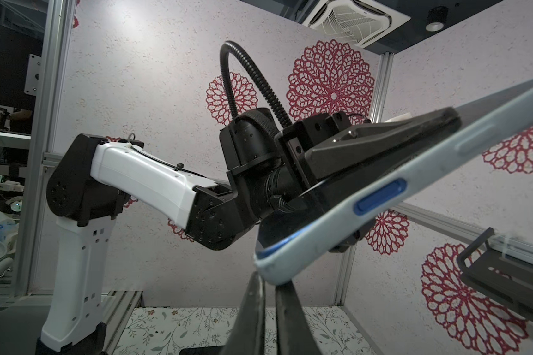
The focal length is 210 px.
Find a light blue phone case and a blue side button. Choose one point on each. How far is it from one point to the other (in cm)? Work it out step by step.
Light blue phone case: at (407, 180), depth ≈ 7.8 cm
Blue side button: at (380, 196), depth ≈ 7.8 cm
Offset across the image ≈ 1.1 cm
Depth offset = 7.8 − 7.8 = 0.0 cm
Straight-line distance = √(offset across the image² + depth offset²) = √(1.1² + 0.0²) = 1.1 cm
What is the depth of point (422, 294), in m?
0.587
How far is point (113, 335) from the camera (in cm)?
52.5
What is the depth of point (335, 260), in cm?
87.5
